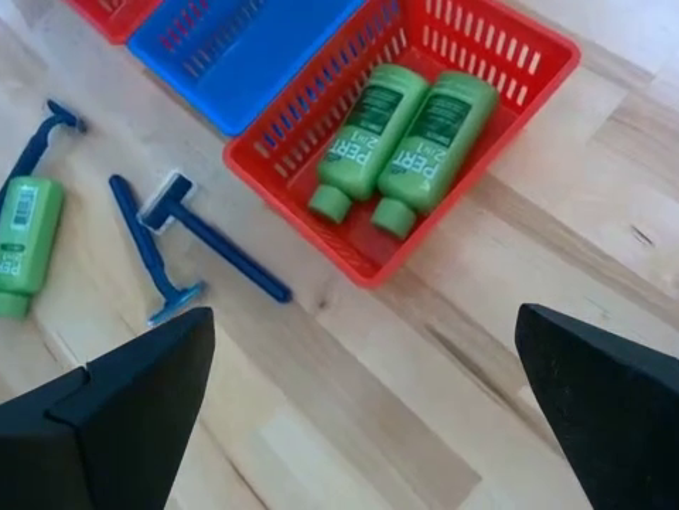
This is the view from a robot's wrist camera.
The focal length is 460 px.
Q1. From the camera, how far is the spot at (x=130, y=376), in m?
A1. 0.071 m

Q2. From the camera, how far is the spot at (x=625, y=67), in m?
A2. 0.264 m

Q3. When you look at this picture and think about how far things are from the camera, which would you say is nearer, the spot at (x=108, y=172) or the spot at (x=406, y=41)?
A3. the spot at (x=406, y=41)

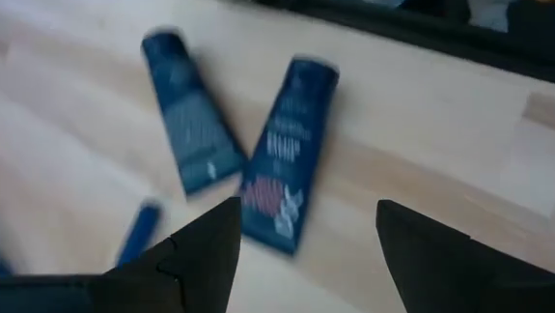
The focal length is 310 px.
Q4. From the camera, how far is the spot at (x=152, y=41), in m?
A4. 0.208 m

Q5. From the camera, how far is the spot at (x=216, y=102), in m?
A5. 0.220 m

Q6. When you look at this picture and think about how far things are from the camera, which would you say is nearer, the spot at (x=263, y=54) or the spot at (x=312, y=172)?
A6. the spot at (x=312, y=172)

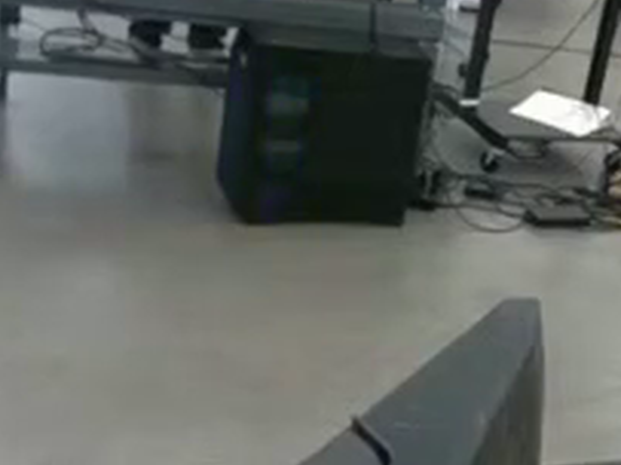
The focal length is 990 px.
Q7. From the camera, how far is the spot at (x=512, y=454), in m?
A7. 0.082 m

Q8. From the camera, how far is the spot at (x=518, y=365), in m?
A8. 0.087 m

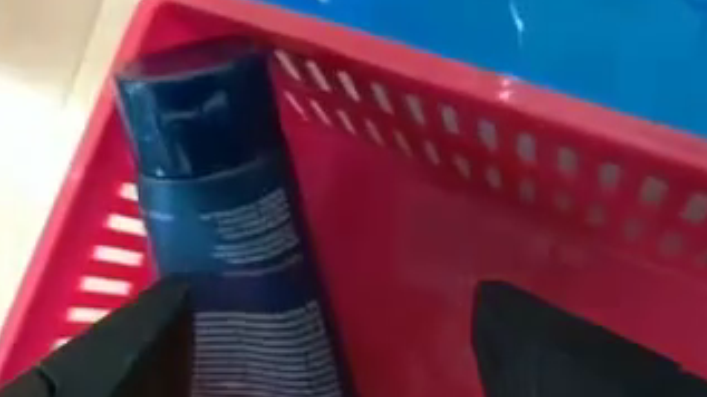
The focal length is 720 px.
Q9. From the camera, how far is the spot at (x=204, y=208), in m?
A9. 0.129 m

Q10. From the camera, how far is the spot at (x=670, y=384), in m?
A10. 0.075 m

